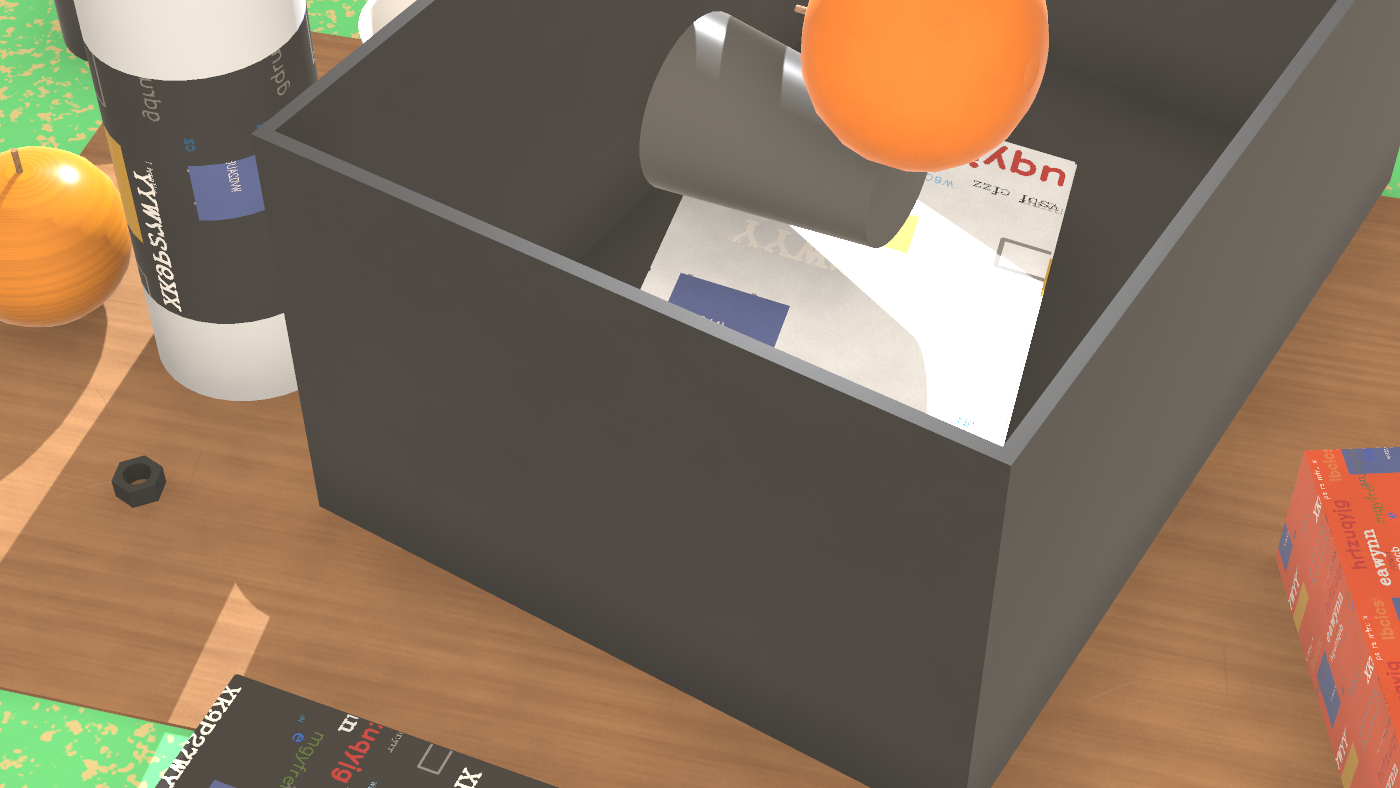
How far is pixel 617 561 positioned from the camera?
727 mm

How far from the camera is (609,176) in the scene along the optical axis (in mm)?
898

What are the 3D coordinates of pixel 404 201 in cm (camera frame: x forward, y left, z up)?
(67.1, 8.8, 5.7)

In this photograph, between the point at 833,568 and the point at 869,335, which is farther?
the point at 869,335

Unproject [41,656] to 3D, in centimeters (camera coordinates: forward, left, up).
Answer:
(76.6, 22.3, -8.9)

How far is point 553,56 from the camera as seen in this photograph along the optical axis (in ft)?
2.701

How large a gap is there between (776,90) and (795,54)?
0.078ft

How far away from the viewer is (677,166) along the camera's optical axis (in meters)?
0.805

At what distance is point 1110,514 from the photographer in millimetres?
722

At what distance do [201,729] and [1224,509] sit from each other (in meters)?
0.364

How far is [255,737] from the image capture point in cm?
72.0

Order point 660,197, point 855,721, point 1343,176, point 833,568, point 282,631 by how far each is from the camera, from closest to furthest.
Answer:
point 833,568, point 855,721, point 282,631, point 1343,176, point 660,197

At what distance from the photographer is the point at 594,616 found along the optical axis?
756mm

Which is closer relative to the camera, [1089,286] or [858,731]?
[858,731]

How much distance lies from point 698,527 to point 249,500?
20.5 centimetres

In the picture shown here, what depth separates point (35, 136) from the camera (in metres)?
0.967

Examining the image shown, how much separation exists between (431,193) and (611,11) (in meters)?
0.112
